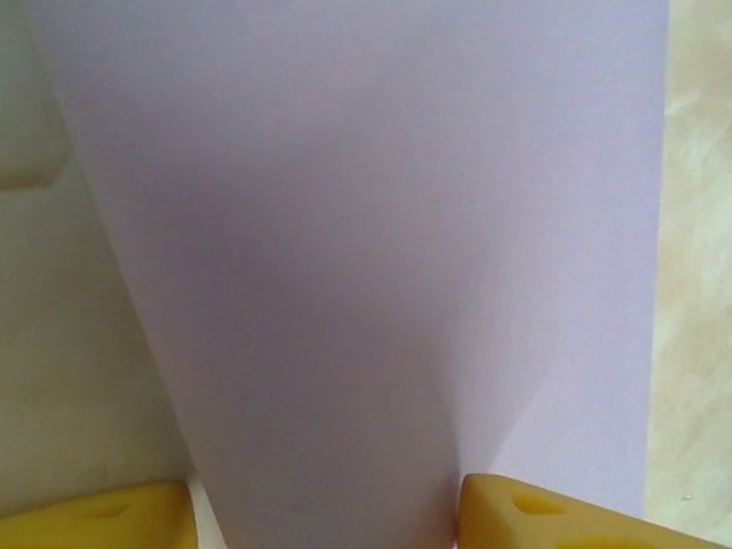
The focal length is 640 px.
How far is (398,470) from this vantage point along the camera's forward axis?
0.331ft

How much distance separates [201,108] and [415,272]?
0.126 feet

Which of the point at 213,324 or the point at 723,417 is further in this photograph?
the point at 723,417

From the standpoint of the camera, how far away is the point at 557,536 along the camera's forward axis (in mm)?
73

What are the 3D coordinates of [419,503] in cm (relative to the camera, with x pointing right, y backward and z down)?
(0.9, -10.5, 3.8)

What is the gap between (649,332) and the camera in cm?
13.2

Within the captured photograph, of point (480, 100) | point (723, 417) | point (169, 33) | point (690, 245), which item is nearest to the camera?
point (169, 33)

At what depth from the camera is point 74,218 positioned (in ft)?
0.228

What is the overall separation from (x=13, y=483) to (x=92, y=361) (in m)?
0.019

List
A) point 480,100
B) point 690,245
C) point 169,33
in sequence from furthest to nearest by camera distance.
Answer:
point 690,245
point 480,100
point 169,33

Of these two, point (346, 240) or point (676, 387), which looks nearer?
point (346, 240)

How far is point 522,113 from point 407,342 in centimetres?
3.8

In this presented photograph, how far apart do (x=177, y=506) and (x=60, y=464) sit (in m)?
0.018

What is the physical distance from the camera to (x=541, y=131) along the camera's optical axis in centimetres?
10.0

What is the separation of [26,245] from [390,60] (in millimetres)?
49

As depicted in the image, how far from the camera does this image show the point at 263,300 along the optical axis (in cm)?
8.2

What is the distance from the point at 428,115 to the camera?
0.087 m

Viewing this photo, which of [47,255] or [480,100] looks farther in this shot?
[480,100]

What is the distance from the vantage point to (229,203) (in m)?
0.076

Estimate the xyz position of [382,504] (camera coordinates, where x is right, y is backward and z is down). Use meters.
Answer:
(0.002, -0.101, 0.036)

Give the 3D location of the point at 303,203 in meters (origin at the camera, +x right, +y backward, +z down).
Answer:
(-0.008, -0.080, -0.009)

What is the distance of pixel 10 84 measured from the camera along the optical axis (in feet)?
0.204
